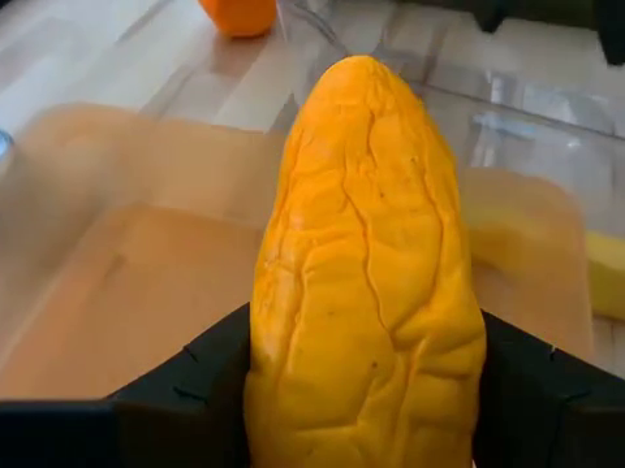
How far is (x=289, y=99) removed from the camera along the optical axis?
12.61 inches

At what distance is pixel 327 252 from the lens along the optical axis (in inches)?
2.96

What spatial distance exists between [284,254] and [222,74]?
304 mm

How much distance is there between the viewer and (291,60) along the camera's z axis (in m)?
0.350

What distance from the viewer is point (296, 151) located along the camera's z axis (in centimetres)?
9.1

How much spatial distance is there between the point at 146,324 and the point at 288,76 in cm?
22.1

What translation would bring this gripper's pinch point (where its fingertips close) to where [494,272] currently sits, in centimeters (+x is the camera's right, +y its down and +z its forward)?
(8.5, 0.0, 11.2)

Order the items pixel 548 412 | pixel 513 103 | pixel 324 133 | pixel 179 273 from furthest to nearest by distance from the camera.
pixel 513 103
pixel 179 273
pixel 324 133
pixel 548 412

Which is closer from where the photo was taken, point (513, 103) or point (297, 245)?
point (297, 245)

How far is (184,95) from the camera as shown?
0.328 meters

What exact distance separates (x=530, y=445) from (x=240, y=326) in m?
0.055

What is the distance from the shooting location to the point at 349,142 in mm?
85

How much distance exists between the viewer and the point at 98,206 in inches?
9.93

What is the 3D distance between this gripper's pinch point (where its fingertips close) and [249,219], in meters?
0.148

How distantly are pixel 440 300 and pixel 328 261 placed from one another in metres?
0.020

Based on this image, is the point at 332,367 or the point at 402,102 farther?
the point at 402,102

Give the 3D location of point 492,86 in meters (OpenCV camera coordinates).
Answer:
(0.139, -0.114, 0.323)

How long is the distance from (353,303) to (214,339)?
1.06 inches

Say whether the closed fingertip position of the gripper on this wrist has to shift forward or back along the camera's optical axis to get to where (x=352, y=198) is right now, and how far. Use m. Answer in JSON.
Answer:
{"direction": "back", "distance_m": 0.029}

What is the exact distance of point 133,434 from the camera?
0.039 m

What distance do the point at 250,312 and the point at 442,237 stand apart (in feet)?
0.130

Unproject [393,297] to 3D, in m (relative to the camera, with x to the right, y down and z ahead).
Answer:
(0.014, 0.011, 0.071)

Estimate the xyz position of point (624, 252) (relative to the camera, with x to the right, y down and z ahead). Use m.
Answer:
(0.144, 0.009, 0.190)

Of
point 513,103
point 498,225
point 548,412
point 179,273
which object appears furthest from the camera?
point 513,103

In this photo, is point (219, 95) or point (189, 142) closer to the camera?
point (189, 142)

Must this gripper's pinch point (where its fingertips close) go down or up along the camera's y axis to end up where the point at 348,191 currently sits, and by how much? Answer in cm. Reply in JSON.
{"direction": "up", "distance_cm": 2.8}

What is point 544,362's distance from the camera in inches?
2.73
